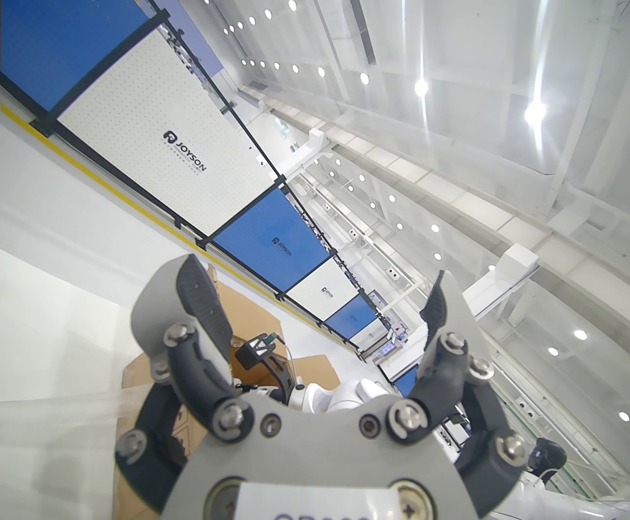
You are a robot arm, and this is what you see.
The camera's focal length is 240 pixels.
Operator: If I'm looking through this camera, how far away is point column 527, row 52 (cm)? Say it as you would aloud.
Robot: five hundred four centimetres
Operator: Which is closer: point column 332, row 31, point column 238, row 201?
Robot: point column 238, row 201
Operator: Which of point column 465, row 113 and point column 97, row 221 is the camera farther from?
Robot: point column 465, row 113
